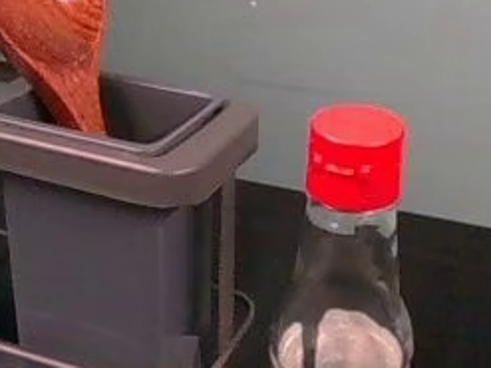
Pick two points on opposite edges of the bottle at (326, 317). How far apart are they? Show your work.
Real size ≈ 4.0 cm
Edges: (279, 316), (408, 321)
Size in the image = √((408 − 279)² + (321 − 316)²) = 129 px
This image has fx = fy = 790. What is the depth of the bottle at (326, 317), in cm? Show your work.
Distance from the camera = focal length × real size ÷ size in the image = 790 × 4.0 ÷ 129 = 24.5 cm
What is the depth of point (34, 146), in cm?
23.0
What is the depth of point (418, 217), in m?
0.52
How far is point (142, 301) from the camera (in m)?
0.25
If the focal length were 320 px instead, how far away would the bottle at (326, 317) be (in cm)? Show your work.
Distance from the camera = focal length × real size ÷ size in the image = 320 × 4.0 ÷ 129 = 9.9 cm
